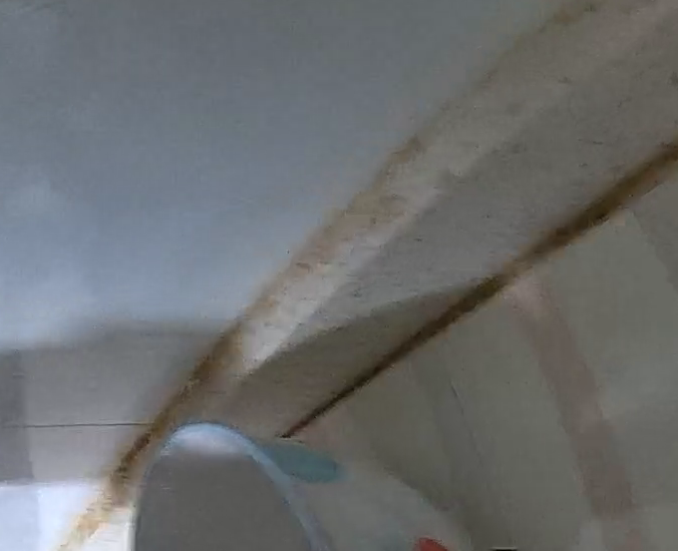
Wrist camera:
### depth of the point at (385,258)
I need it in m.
0.155 m

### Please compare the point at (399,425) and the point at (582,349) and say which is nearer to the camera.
the point at (582,349)

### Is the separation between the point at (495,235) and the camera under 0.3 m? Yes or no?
yes

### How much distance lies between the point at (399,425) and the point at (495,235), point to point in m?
0.068 m

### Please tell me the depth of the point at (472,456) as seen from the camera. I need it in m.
0.162 m

